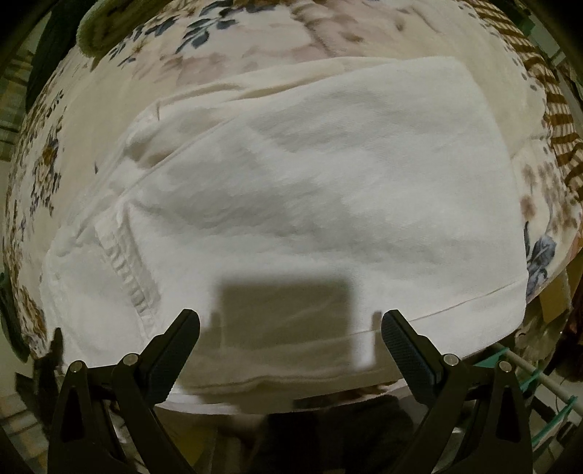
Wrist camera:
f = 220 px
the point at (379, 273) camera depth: 122 millimetres
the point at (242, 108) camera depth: 111 millimetres
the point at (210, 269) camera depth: 143 millimetres
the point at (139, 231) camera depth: 145 millimetres
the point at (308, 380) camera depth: 137 millimetres
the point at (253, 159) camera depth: 113 millimetres
